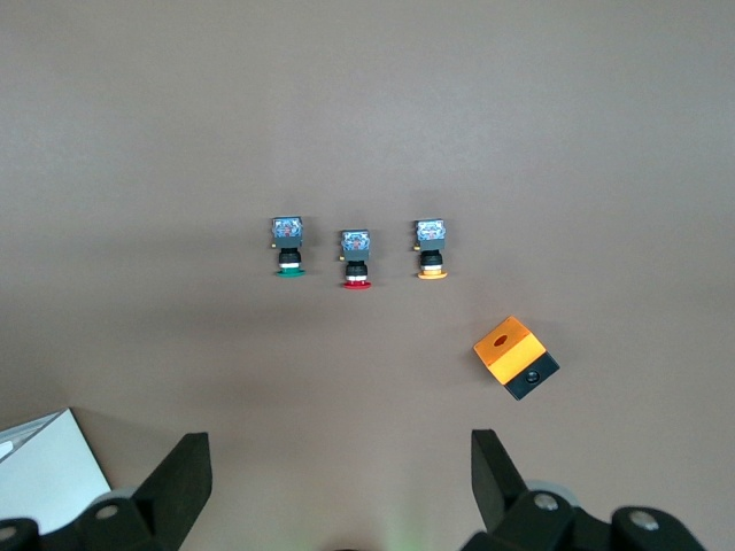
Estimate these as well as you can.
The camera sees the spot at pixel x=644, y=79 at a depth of 559 millimetres.
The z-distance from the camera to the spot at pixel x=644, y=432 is 670 millimetres.
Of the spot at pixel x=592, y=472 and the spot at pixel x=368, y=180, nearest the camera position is the spot at pixel x=368, y=180.
